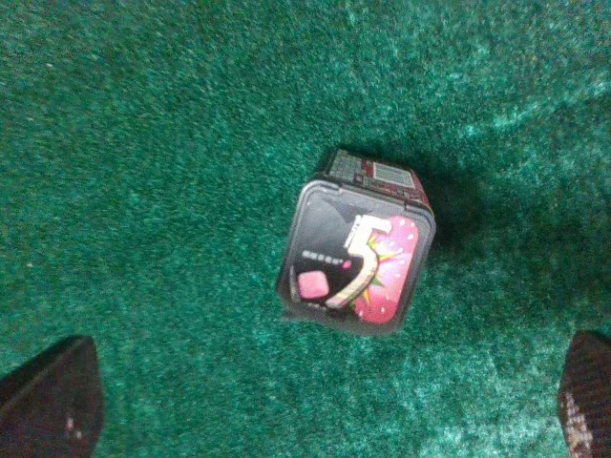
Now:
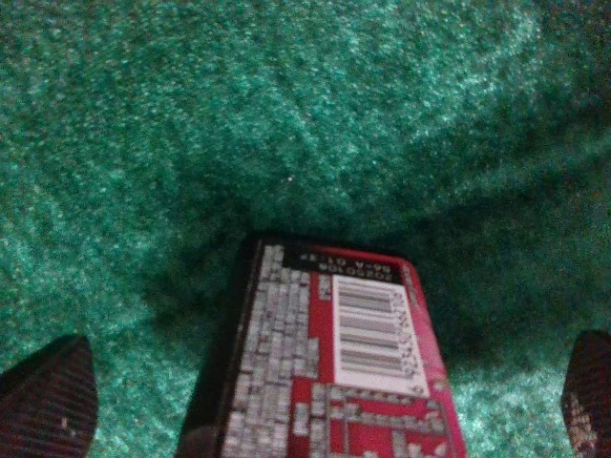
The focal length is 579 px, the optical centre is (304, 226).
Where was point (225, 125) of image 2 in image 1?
[323, 89]
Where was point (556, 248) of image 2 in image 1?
[497, 177]
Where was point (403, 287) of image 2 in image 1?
[409, 172]
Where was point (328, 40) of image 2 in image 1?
[382, 49]
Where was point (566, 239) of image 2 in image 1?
[503, 172]
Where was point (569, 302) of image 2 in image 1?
[505, 213]
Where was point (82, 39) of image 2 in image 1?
[259, 38]
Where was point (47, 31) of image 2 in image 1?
[243, 32]
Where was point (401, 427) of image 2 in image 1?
[400, 193]
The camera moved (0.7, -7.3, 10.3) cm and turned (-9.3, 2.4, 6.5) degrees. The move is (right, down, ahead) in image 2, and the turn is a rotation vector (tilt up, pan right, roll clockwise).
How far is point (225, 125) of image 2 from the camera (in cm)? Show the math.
In image 1: (323, 89)
Lens distortion: small
Corrected for the turn = (323, 89) rotated by (9.3, -2.4, -6.5) degrees = (277, -15)
Shift in y = -15 − 125 = -140 px
Pixels from centre = -15 − 226 = -241 px
Depth = (focal length × move down − pixels from centre × move ahead) ÷ shift = (579 × (-7.3) − (-241) × 10.3) ÷ (-140) = (-4226.7 − (-2482.3)) ÷ (-140) = -1744.4 ÷ (-140) = 12.5 cm
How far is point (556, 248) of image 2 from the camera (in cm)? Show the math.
In image 1: (497, 177)
Lens distortion: small
Corrected for the turn = (497, 177) rotated by (9.3, -2.4, -6.5) degrees = (464, 61)
Shift in y = 61 − 248 = -187 px
Pixels from centre = 61 − 226 = -165 px
Depth = (focal length × move down − pixels from centre × move ahead) ÷ shift = (579 × (-7.3) − (-165) × 10.3) ÷ (-187) = (-4226.7 − (-1699.5)) ÷ (-187) = -2527.2 ÷ (-187) = 13.5 cm
